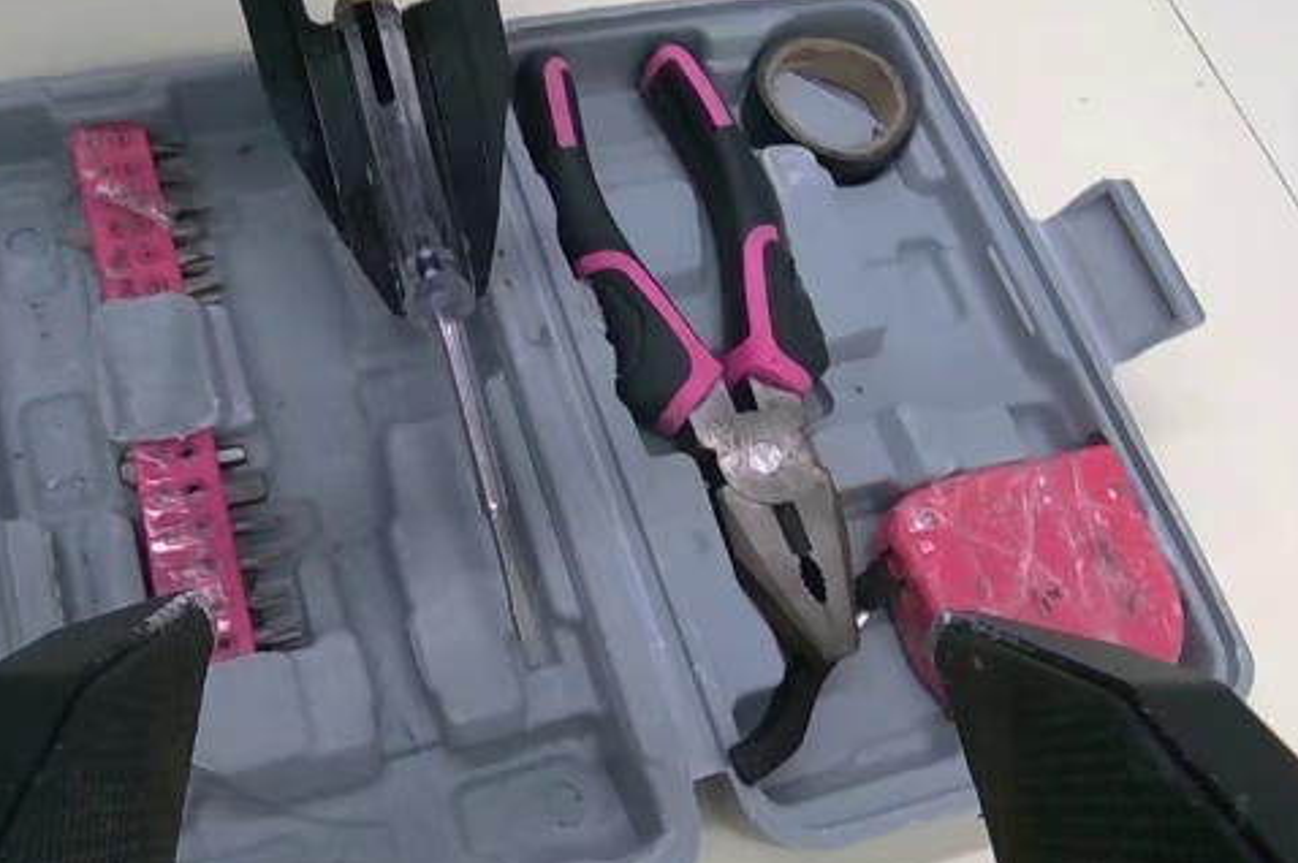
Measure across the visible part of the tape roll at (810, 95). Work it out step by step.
Real span ≈ 4.2 cm
Edge pixels: (752, 69), (905, 139)
Apparent span = √((905 - 752)² + (139 - 69)²) = 168 px
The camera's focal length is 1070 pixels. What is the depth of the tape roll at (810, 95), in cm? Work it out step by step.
Depth = focal length · real span / apparent span = 1070 · 4.2 / 168 = 26.8 cm
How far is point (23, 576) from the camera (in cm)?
20.1
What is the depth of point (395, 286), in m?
0.201
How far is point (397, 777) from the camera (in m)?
0.199
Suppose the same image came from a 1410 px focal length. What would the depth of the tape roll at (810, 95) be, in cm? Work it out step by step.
Depth = focal length · real span / apparent span = 1410 · 4.2 / 168 = 35.2 cm
